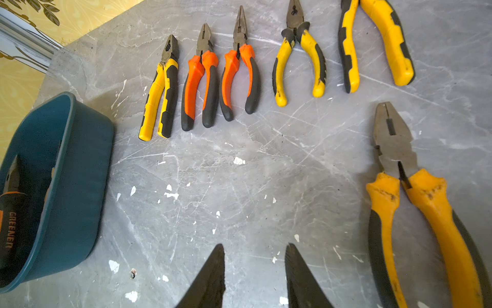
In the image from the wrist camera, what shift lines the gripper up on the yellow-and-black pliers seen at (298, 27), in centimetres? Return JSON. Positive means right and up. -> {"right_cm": 5.4, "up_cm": 12.3}
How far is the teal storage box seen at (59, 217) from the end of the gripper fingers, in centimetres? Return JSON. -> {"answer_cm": 23.9}
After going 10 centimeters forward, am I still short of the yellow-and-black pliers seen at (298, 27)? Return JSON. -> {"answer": true}
